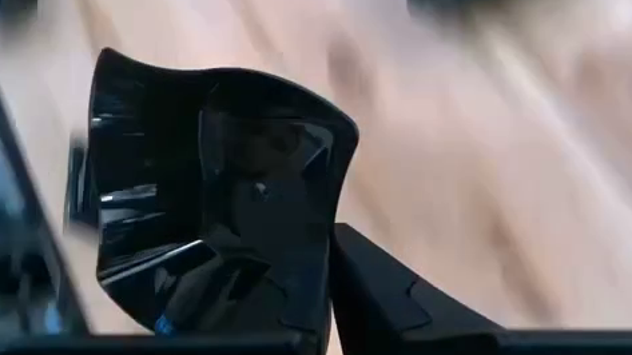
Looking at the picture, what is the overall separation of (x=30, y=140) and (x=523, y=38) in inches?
13.33

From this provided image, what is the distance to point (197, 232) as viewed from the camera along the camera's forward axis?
12.5 centimetres

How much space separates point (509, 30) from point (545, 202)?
0.074 m

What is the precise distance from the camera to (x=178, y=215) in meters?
0.126

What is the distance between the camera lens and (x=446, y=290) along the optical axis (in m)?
0.200

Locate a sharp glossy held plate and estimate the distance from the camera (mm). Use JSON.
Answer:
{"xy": [210, 211], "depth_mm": 124}

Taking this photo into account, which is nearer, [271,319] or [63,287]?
[271,319]

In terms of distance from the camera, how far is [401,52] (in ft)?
0.672

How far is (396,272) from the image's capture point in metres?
0.077

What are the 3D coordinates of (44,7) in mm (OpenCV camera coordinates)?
(-206, -129, 311)

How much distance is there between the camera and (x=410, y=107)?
0.669ft

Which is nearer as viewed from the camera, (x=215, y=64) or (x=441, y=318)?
(x=441, y=318)

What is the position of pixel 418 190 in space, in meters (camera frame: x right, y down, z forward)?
(0.047, 0.006, 0.204)

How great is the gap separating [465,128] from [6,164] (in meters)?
0.343

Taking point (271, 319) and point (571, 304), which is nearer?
point (271, 319)

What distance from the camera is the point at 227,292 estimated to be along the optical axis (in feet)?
0.399

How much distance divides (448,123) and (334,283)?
12.9cm

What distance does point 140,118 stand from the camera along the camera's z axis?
0.126 metres
